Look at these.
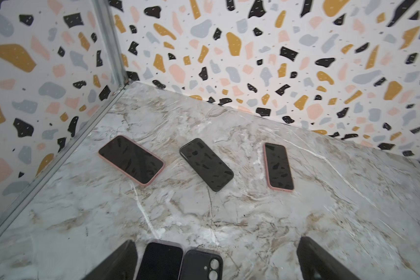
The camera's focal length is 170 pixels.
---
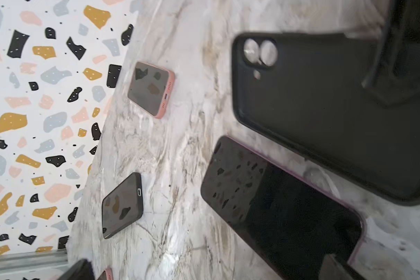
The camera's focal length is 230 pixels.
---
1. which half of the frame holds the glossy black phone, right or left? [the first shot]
right
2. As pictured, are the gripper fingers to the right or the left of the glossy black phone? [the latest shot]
right
